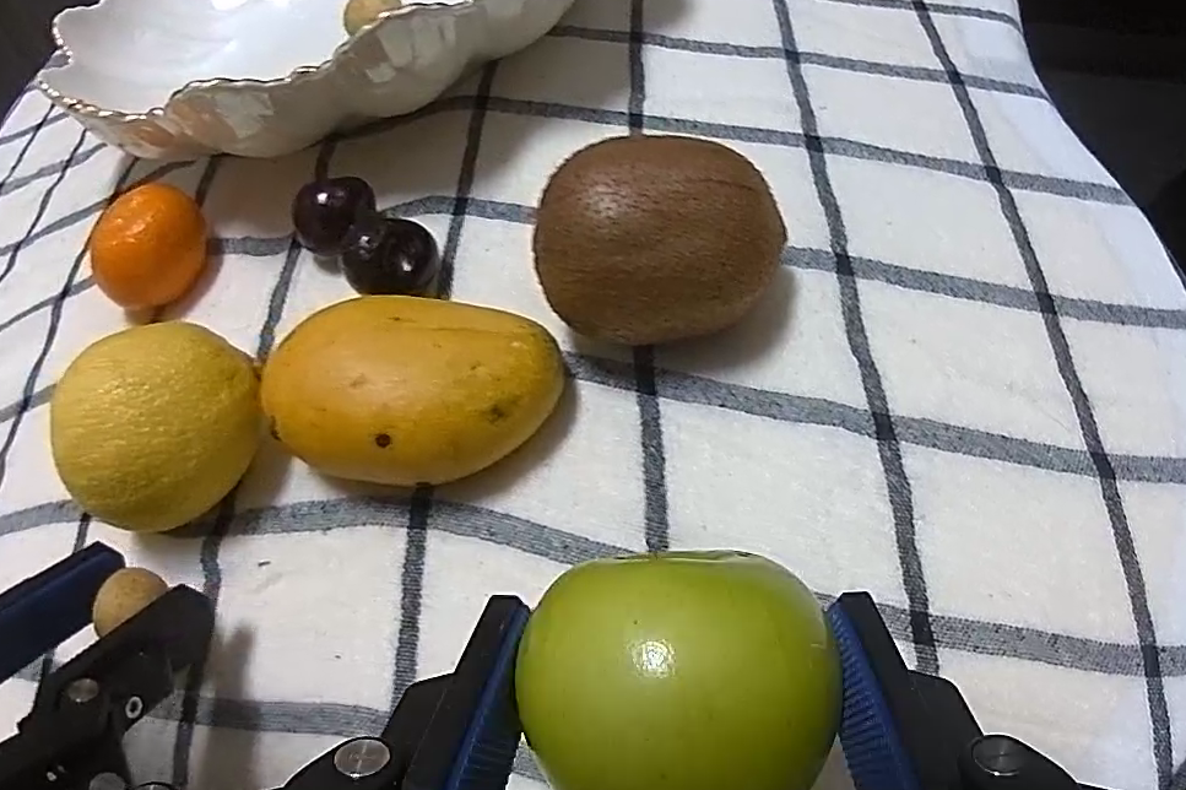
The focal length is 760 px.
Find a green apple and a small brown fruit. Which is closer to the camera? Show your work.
Green apple: at (676, 685), depth ≈ 8.8 cm
Small brown fruit: at (662, 236), depth ≈ 17.1 cm
Compare the depths: 8.8 < 17.1
Closer to the camera: green apple
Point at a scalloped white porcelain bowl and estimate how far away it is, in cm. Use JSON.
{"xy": [212, 42], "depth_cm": 29.7}
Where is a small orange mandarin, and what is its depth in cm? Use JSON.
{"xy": [151, 242], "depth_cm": 20.3}
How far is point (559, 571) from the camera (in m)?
0.18
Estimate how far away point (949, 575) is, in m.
0.17
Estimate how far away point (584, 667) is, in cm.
9.1
